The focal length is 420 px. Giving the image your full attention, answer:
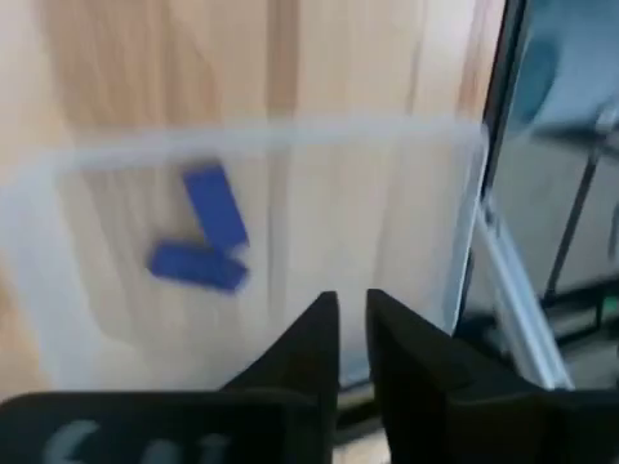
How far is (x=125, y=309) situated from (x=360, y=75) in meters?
0.160

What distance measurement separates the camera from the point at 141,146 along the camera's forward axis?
17.5 cm

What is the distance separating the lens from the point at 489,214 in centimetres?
27.3

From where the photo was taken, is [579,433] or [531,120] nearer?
[579,433]

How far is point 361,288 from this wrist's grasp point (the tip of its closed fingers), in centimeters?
14.9

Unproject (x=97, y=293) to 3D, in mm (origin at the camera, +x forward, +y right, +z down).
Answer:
(193, -99, 28)

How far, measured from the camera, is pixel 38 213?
0.170 m

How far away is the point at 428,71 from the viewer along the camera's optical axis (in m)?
0.214

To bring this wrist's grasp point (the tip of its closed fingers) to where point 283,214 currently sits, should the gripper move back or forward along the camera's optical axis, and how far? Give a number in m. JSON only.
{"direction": "forward", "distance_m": 0.105}

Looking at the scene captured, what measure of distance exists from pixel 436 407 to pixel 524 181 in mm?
252

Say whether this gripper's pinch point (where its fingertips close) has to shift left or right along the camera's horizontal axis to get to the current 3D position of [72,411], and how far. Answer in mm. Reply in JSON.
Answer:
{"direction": "left", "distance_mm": 31}

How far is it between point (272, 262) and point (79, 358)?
106 millimetres

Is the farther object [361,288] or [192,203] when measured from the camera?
[361,288]

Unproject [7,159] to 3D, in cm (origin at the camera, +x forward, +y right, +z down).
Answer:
(15.9, -11.6, -2.8)

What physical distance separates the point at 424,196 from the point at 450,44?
3.24 inches

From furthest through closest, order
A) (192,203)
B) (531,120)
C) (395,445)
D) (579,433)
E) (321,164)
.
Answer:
(531,120), (321,164), (192,203), (395,445), (579,433)

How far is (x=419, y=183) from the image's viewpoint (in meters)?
0.241

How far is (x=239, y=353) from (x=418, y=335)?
0.180m

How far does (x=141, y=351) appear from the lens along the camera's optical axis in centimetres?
21.4

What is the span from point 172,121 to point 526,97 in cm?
20.2

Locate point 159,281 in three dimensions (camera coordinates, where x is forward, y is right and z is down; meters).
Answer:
(0.203, -0.073, 0.024)

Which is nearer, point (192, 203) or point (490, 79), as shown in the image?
point (192, 203)

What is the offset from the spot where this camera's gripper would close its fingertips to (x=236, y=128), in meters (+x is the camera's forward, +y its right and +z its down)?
(0.078, -0.043, -0.067)

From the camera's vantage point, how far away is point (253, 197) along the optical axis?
0.670 feet

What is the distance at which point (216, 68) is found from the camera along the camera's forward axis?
175mm

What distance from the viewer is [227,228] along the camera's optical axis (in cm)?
20.2

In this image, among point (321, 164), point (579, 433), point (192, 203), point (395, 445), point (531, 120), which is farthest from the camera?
point (531, 120)
